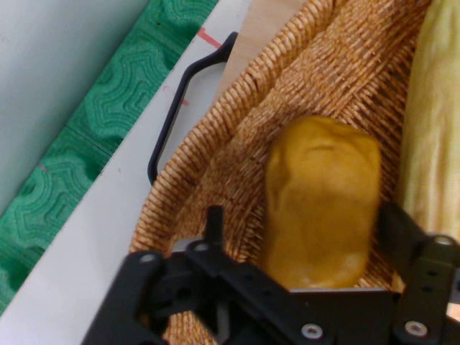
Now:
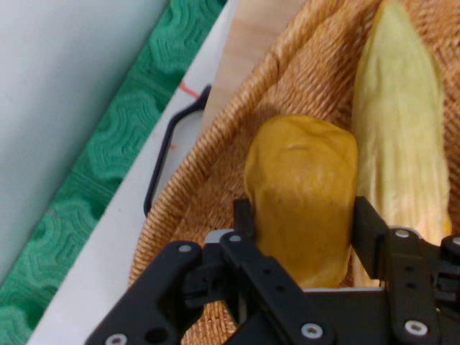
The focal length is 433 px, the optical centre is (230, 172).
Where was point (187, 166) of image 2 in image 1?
[211, 121]
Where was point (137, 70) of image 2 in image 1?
[146, 19]
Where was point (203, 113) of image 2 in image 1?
[225, 66]
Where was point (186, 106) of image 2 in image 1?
[206, 56]
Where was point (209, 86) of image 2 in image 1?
[235, 34]
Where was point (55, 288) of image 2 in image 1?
[42, 249]
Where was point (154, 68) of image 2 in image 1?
[165, 19]
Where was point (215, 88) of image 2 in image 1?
[242, 36]
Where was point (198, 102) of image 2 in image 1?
[220, 51]
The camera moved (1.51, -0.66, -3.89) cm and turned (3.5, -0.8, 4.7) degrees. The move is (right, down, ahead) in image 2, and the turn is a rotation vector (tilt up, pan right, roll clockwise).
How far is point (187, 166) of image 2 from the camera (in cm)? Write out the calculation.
In image 1: (211, 121)
Lens distortion: small
Without the rotation = (211, 121) rotated by (-3.5, 0.8, -4.7) degrees = (214, 149)
Parallax in x = 214 - 187 = 27 px
Pixels from centre = 214 - 230 = -16 px
Depth = (focal length * move right - pixels from centre * move ahead) / parallax = (433 * 1.51 - (-16) * (-3.89)) / 27 = (653.83 - 62.24) / 27 = 591.59 / 27 = 21.9 cm
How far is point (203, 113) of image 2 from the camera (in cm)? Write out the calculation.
In image 1: (225, 66)
Lens distortion: small
Without the rotation = (225, 66) rotated by (-3.5, 0.8, -4.7) degrees = (224, 94)
Parallax in x = 224 - 203 = 21 px
Pixels from centre = 224 - 230 = -6 px
Depth = (focal length * move right - pixels from centre * move ahead) / parallax = (433 * 1.51 - (-6) * (-3.89)) / 21 = (653.83 - 23.34) / 21 = 630.49 / 21 = 30.0 cm
